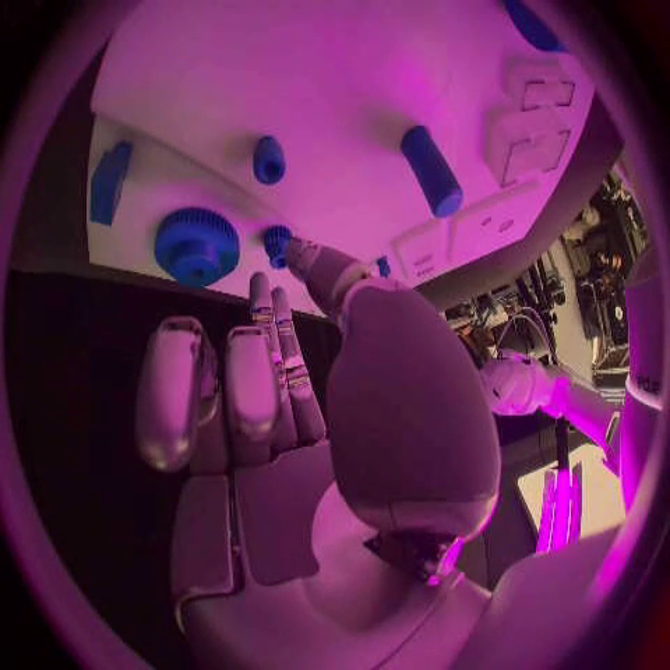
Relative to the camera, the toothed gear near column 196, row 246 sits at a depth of 9.3 cm.
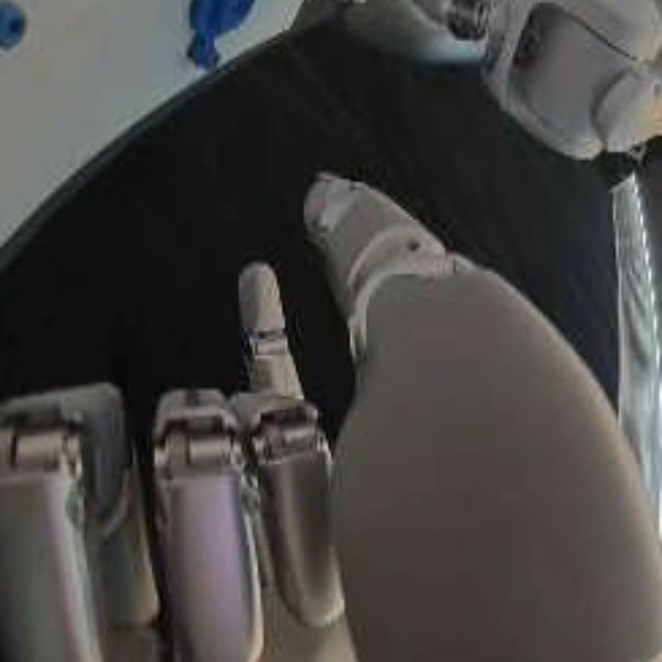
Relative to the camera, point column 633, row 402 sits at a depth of 132.4 cm.
